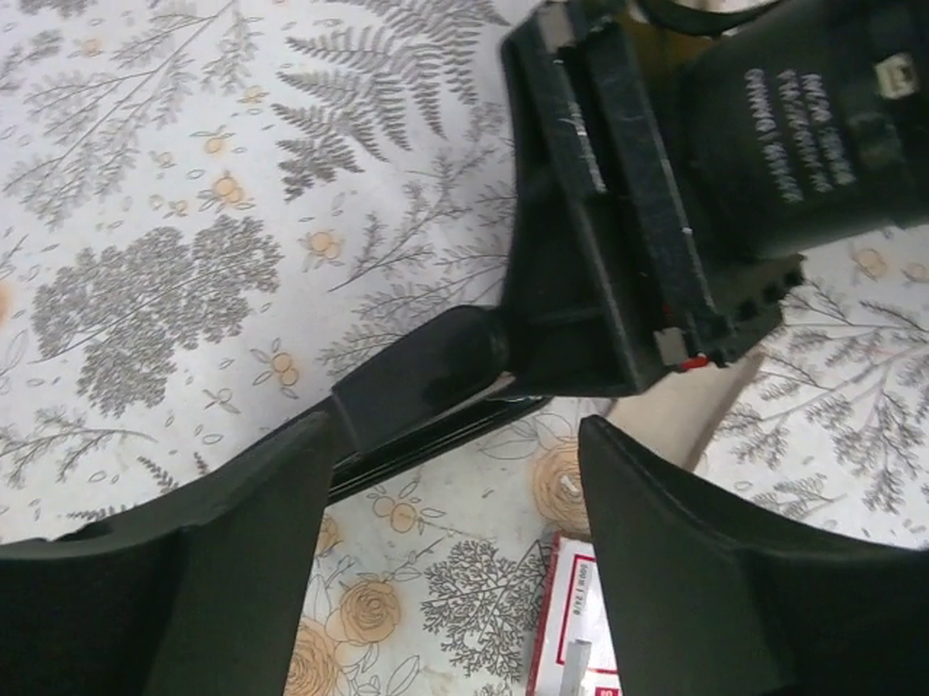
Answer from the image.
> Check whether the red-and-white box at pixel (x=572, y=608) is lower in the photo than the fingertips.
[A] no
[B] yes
[B] yes
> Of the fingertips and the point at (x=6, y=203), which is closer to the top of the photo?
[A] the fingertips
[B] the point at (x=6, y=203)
[B] the point at (x=6, y=203)
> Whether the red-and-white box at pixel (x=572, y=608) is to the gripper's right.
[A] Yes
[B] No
[A] Yes
